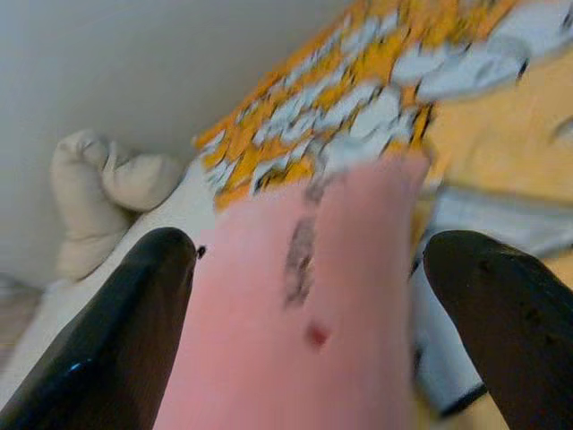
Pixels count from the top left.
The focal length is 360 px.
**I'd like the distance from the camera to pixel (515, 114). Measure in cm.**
34.9 cm

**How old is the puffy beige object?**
Can't tell from the photo.

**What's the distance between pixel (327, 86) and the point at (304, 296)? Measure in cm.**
67.5 cm

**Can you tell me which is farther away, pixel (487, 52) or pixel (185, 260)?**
pixel (487, 52)

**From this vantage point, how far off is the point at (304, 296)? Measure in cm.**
20.2 cm

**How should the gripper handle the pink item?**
Close the fingers on it gently and lift slowly, in case it is soft and shifts or folds.

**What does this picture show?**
A blurry, tilted close-up shows a pink item between two dark gripper fingers, with yellow-and-white patterned material behind it and a puffy beige object off to the left.

